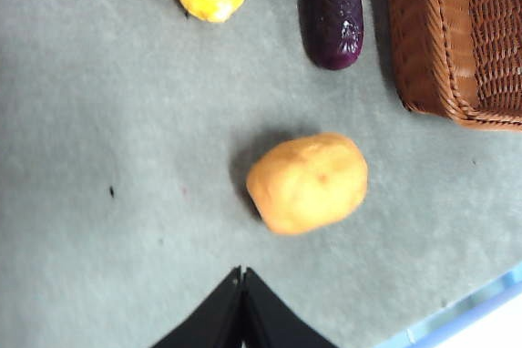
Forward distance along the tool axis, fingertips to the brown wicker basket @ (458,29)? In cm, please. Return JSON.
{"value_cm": 35.6}
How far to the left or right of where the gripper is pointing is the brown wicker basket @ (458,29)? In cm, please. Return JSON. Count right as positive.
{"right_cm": 22.7}
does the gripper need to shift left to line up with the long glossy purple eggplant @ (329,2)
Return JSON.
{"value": false}
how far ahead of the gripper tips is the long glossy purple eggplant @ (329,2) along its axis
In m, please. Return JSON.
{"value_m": 0.215}
